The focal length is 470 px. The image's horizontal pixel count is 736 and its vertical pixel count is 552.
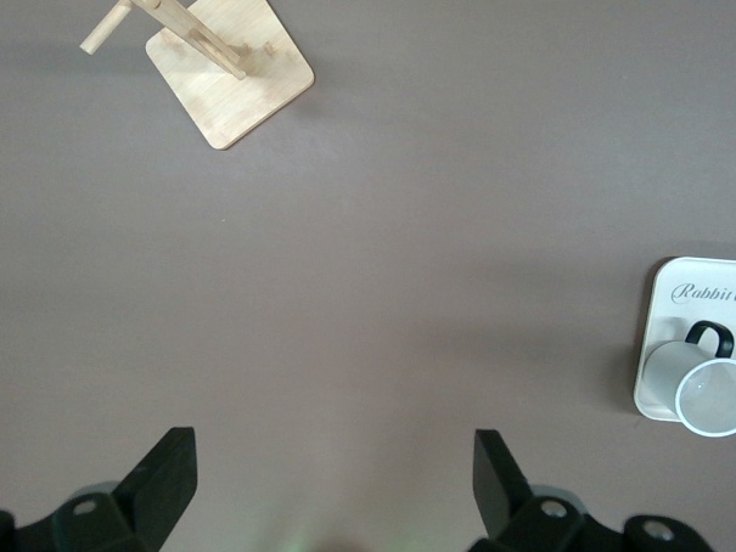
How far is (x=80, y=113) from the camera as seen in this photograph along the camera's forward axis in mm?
619

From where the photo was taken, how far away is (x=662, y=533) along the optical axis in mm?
94

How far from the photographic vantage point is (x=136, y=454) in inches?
27.35

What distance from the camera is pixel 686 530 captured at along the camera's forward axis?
0.315 feet

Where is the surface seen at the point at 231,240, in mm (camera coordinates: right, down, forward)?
(-184, -48, 634)

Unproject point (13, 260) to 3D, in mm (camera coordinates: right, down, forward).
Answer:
(-501, -22, 657)

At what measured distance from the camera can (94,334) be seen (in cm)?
66.8

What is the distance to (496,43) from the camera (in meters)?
0.575

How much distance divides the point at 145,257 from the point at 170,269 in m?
0.039

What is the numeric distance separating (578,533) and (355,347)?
555mm

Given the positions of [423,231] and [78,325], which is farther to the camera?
[78,325]

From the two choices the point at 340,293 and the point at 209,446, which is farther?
the point at 209,446

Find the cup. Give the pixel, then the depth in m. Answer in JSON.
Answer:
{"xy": [707, 390], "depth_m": 0.610}

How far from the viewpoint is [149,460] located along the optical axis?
126 millimetres

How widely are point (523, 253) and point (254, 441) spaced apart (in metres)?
0.460

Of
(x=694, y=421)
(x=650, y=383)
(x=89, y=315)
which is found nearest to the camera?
(x=694, y=421)

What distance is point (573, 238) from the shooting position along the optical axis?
60.8 cm

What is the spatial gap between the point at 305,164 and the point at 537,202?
301 millimetres

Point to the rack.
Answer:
(219,72)
